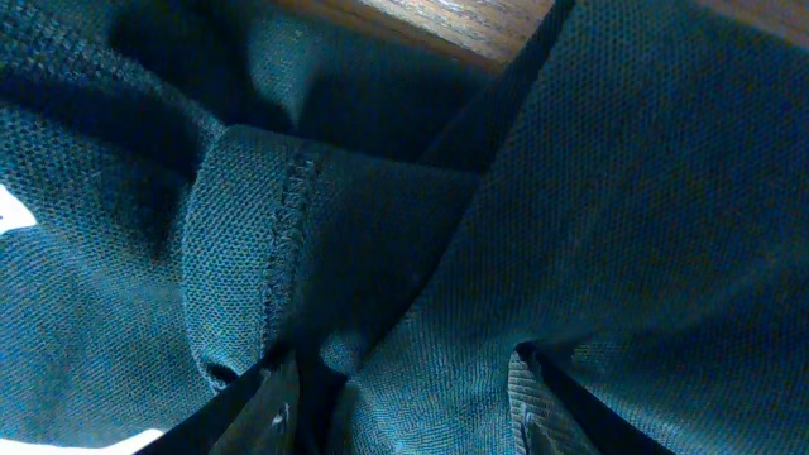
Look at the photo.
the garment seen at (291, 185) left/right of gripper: Left.
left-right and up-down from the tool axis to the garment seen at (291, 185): Left: 0.023 metres, up: 0.043 metres.
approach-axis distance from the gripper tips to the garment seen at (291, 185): 0.011 metres.
